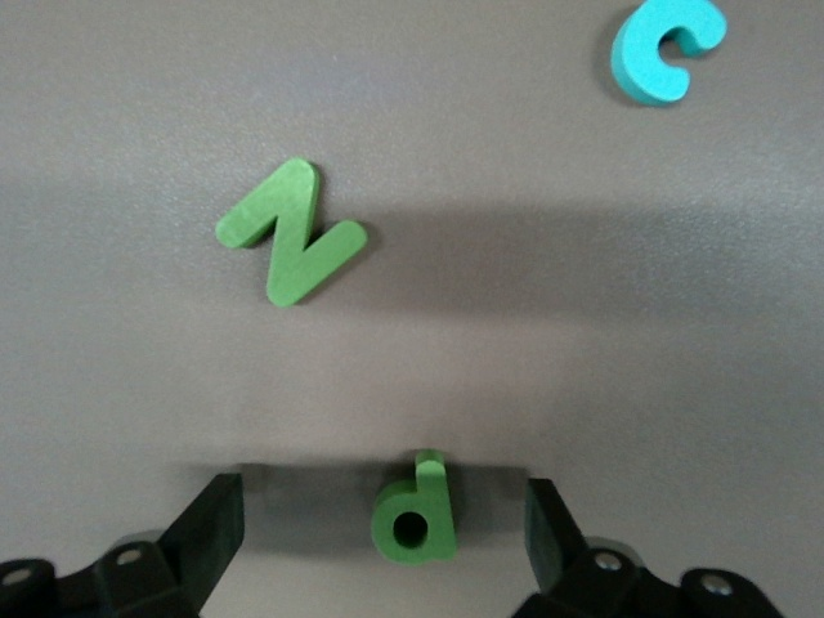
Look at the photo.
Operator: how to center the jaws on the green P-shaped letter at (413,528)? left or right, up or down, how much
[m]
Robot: right 0.010 m and down 0.002 m
